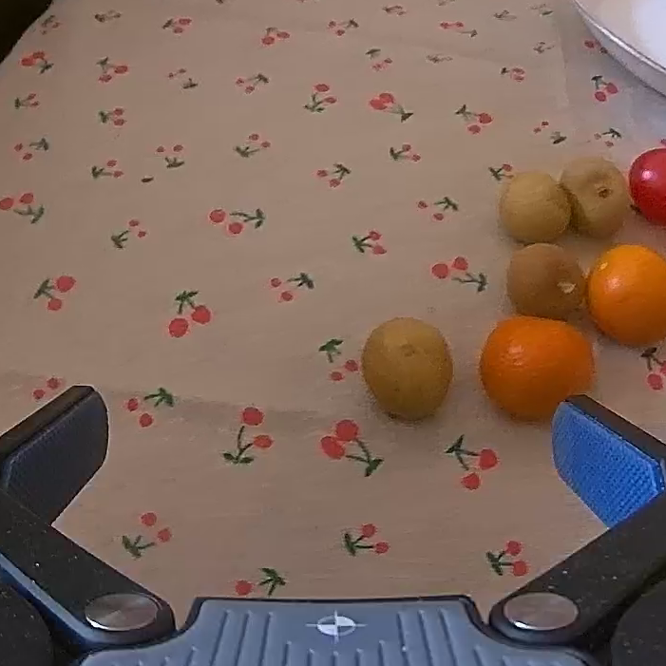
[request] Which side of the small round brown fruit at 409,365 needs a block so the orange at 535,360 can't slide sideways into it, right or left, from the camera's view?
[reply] right
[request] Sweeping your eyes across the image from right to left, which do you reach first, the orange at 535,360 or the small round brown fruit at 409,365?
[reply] the orange
